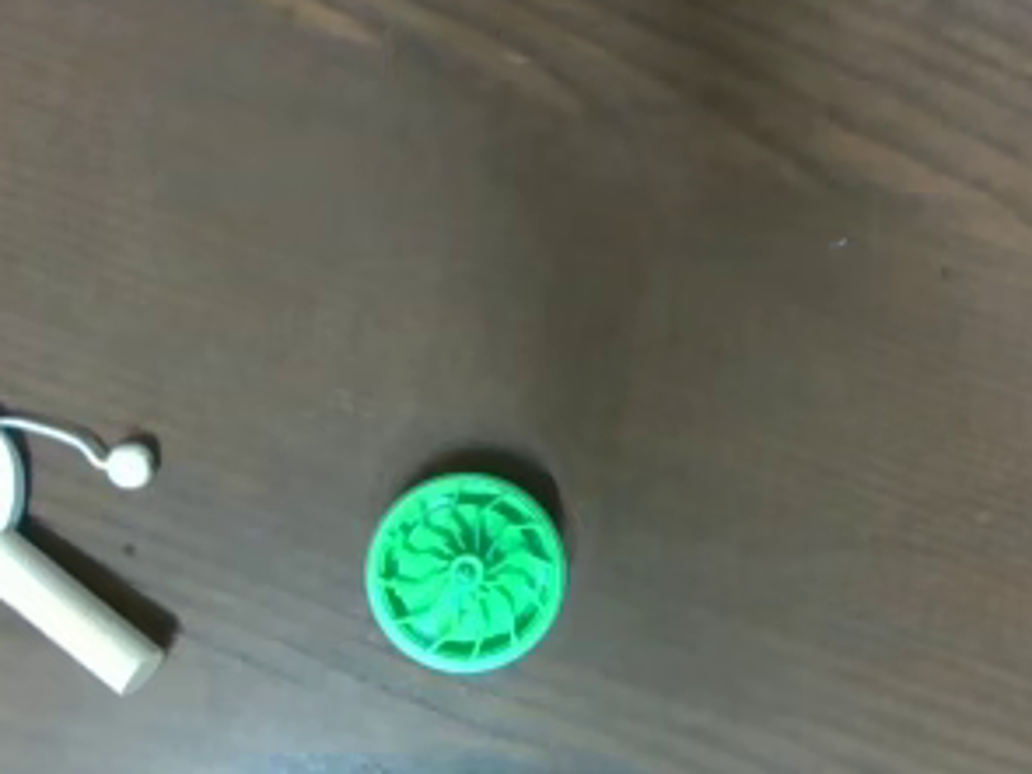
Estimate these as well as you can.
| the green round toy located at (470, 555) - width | 0.051 metres. |
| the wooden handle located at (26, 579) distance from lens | 0.293 metres. |
